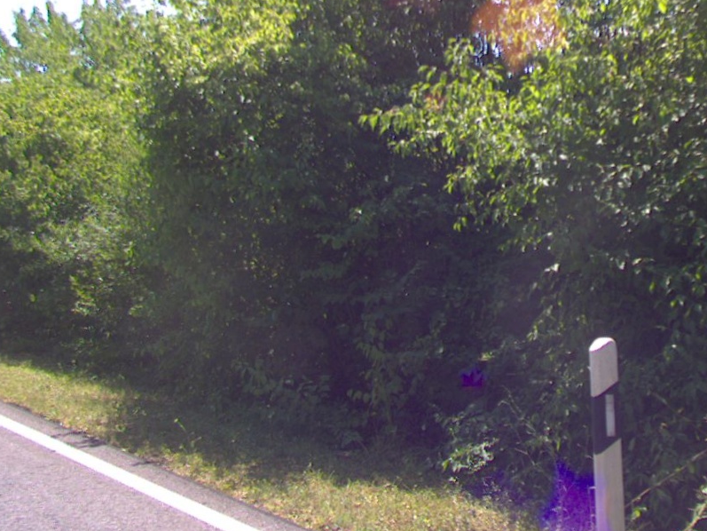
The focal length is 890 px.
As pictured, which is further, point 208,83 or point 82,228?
point 82,228

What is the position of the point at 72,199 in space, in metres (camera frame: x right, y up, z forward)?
(-3.97, 0.93, 13.12)

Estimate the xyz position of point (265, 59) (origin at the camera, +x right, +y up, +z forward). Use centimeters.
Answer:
(-69, 160, 713)

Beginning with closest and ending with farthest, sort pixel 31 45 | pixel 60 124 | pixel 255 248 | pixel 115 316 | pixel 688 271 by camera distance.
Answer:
pixel 688 271
pixel 255 248
pixel 115 316
pixel 60 124
pixel 31 45

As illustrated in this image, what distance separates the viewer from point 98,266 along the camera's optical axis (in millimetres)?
11083

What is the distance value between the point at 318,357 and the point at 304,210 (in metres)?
1.74

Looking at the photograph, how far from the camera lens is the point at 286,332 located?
8.95 metres

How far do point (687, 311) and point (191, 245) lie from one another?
5.07 metres

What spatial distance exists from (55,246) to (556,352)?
7579mm

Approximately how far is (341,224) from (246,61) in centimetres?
165

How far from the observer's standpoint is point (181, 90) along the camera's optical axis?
26.6 feet

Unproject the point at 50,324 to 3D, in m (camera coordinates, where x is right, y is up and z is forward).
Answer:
(-4.59, -0.86, 14.16)

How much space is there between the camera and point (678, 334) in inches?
209

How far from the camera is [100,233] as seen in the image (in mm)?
11456

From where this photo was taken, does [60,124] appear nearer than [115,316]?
No

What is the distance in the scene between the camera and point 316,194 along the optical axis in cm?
718

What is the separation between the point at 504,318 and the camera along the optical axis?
282 inches

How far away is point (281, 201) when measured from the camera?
759 centimetres

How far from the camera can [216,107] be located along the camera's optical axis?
8.02 meters

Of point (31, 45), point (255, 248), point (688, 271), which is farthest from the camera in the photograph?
point (31, 45)

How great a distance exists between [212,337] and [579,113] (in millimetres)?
4184

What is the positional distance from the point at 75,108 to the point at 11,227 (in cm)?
243

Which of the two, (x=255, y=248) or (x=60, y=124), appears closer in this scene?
(x=255, y=248)
